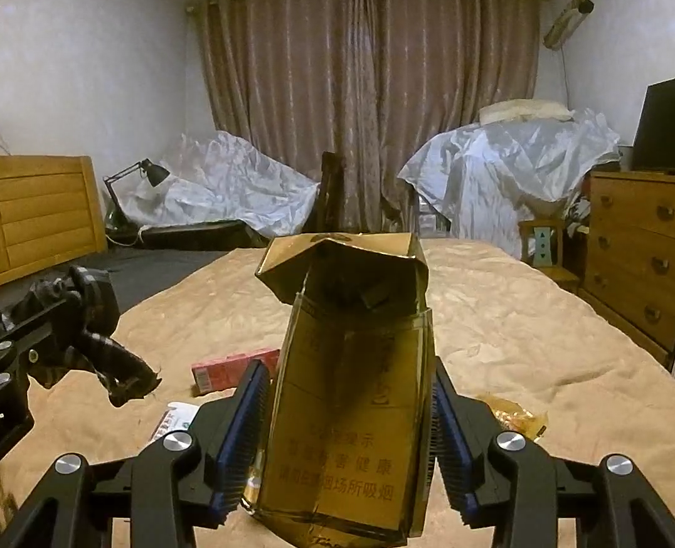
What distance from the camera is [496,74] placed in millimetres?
2443

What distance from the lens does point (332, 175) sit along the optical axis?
2.545 meters

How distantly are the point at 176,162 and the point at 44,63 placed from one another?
1.203 metres

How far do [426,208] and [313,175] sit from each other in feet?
2.912

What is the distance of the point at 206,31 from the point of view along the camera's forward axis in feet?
8.468

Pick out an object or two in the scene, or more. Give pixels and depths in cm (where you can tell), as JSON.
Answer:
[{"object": "wide bed", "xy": [534, 343], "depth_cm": 57.8}, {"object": "white packet", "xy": [176, 417], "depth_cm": 43.5}, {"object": "red box", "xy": [236, 367]}]

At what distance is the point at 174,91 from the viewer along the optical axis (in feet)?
8.504

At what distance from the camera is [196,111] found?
9.158 ft

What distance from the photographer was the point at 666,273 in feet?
3.230

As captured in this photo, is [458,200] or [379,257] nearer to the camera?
[379,257]

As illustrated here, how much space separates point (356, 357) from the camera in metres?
0.104

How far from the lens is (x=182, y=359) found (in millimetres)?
630

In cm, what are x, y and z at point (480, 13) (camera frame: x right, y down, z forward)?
(109.5, -200.6, 230.4)

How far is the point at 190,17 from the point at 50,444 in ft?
11.197

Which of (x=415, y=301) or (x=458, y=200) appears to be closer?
(x=415, y=301)

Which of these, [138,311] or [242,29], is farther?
[242,29]

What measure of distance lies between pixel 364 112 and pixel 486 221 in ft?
4.000

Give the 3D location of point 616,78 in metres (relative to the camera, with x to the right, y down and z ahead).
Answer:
(1.688, -1.171, 1.628)
